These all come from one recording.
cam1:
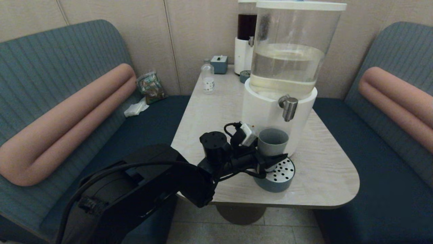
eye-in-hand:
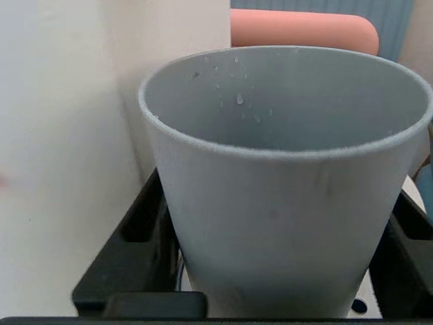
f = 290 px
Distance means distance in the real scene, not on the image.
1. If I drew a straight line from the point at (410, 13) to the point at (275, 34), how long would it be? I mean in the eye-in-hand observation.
Around 35.1 cm
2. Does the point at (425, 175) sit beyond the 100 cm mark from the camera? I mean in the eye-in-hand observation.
No
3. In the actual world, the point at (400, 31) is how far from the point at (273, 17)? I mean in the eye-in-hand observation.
Around 34.3 cm
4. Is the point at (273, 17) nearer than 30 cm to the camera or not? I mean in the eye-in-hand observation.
No
